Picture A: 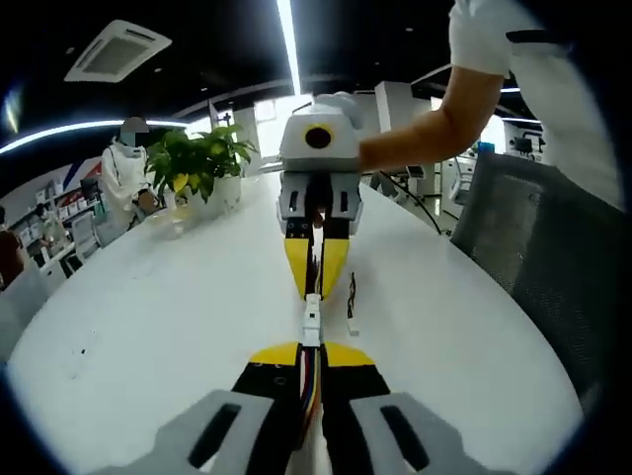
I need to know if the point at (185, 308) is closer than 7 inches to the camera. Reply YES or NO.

NO

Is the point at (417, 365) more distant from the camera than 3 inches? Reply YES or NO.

YES

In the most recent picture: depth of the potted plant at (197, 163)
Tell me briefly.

About 19.6 inches.

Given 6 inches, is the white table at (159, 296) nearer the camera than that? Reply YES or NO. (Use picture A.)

NO

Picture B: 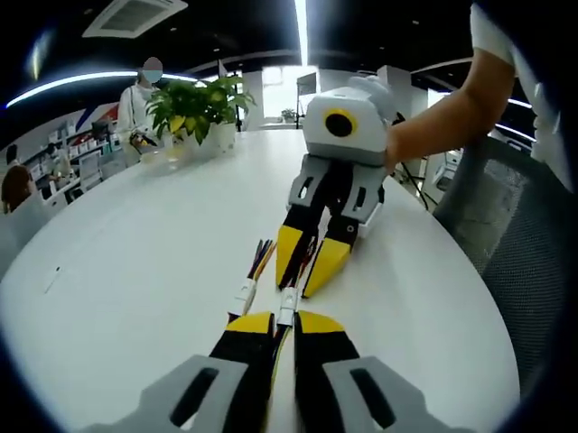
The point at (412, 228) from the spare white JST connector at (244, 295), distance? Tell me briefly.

approx 8.5 inches

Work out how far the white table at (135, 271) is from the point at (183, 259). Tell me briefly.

Best guess: 2.4 inches.

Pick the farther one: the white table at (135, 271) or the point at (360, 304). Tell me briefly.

It would be the white table at (135, 271).

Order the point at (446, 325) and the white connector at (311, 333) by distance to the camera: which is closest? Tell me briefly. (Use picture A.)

The white connector at (311, 333) sits closer.

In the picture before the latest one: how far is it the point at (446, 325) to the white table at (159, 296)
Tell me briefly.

I get 14.9 inches.

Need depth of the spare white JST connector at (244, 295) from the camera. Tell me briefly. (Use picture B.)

Estimated at 5.3 inches.

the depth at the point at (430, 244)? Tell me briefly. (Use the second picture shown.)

Roughly 7.1 inches from the viewpoint.

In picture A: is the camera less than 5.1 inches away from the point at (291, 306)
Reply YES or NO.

NO

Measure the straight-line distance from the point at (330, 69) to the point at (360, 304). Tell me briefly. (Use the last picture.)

229.7 inches

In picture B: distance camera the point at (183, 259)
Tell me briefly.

About 6.8 inches.

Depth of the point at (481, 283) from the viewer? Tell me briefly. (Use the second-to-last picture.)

The camera is 7.7 inches from the point at (481, 283).

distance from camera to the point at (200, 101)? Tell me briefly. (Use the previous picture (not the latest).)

The camera is 143.6 inches from the point at (200, 101).

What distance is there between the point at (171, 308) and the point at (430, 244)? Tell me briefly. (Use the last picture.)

Best guess: 10.8 inches.

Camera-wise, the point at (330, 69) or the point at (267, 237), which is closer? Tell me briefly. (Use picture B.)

Going with the point at (267, 237).

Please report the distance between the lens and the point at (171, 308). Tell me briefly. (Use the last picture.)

Roughly 4.8 inches.

